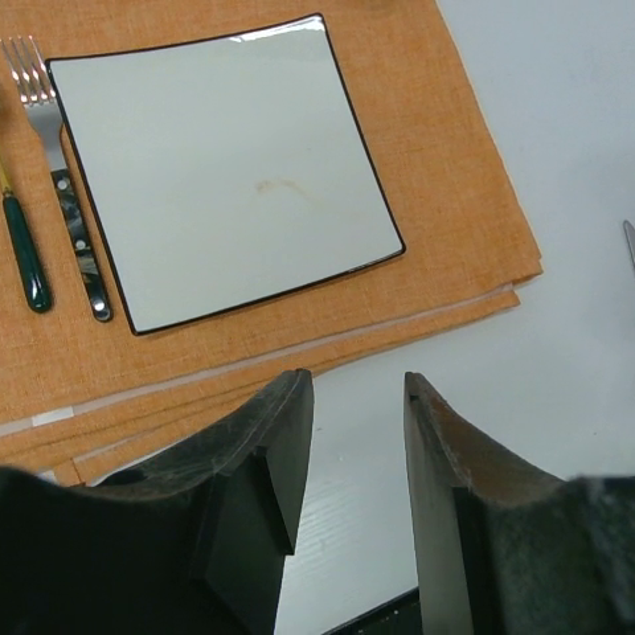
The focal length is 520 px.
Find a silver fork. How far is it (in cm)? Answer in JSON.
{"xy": [27, 65], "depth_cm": 38.2}
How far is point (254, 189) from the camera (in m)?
0.409
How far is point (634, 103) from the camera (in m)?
0.529
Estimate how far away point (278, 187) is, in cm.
41.4
